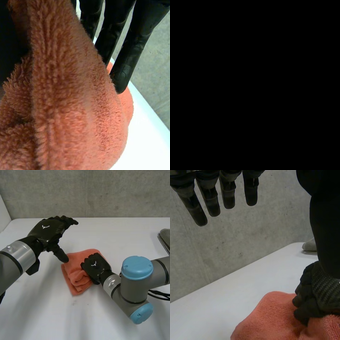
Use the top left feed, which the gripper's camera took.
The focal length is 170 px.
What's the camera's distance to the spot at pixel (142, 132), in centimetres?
roughly 33.4 cm

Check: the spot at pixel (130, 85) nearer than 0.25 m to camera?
nope

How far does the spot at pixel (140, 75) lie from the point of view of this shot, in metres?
roughly 0.659 m

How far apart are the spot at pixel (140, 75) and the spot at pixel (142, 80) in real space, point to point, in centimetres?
roughly 2.0 cm

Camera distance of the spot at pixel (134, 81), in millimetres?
roughly 666 mm

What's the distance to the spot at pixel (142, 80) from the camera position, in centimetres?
roughly 65.2 cm

